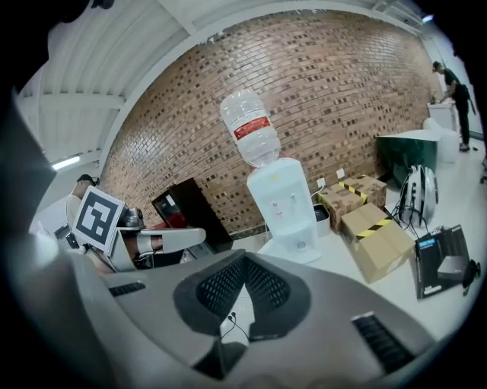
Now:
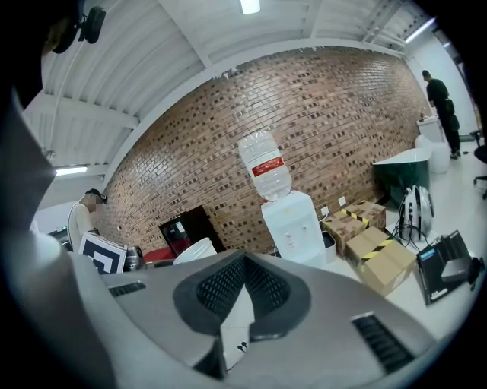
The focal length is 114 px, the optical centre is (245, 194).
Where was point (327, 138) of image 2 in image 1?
[326, 104]
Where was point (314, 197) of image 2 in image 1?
[310, 167]
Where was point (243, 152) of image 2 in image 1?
[224, 114]
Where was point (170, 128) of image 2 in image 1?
[155, 102]
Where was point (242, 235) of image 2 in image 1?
[235, 206]
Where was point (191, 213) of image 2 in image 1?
[182, 185]
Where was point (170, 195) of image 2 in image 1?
[161, 170]
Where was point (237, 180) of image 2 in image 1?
[226, 149]
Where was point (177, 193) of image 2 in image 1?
[168, 167]
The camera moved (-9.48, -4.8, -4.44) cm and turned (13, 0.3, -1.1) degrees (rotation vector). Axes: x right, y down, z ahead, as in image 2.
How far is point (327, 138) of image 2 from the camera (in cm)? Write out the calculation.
In image 1: (326, 104)
Lens distortion: too large to triangulate
Estimated depth ≈ 97.6 cm
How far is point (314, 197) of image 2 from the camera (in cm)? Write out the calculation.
In image 1: (310, 167)
Lens distortion: too large to triangulate
Estimated depth ≈ 111.5 cm
